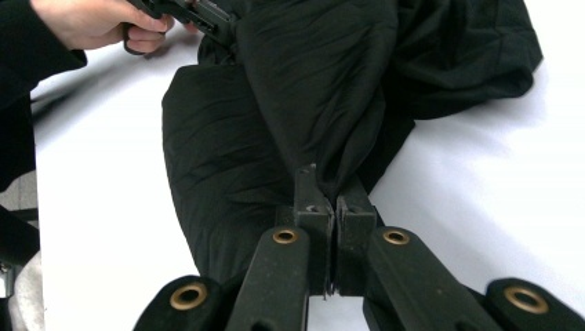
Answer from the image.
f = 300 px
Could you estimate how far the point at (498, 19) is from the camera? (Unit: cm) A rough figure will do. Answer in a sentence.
It's roughly 18 cm from the lens.
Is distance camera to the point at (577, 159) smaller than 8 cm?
no
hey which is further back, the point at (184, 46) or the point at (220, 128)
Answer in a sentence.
The point at (184, 46) is further.
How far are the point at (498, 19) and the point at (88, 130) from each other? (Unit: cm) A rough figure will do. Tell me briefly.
~36 cm
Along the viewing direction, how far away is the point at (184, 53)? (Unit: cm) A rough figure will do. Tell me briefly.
32 cm, roughly.
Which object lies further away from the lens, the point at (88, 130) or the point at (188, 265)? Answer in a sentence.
The point at (88, 130) is more distant.
